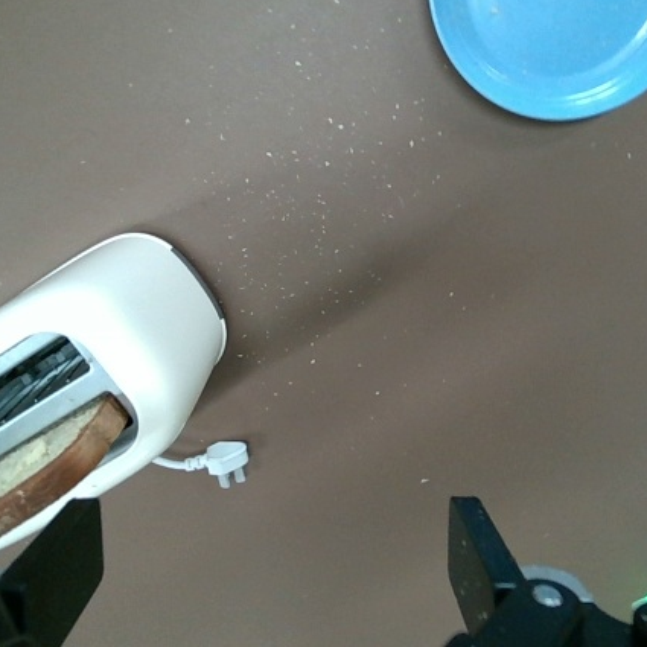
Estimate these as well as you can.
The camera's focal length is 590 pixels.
If the camera were level and pointing due north, would the toasted slice @ column 43, row 468 be toward the west or east? Answer: west
Would the toasted slice @ column 43, row 468 be cut away before the middle if you cropped the photo bit by bit from its right side? Answer: no
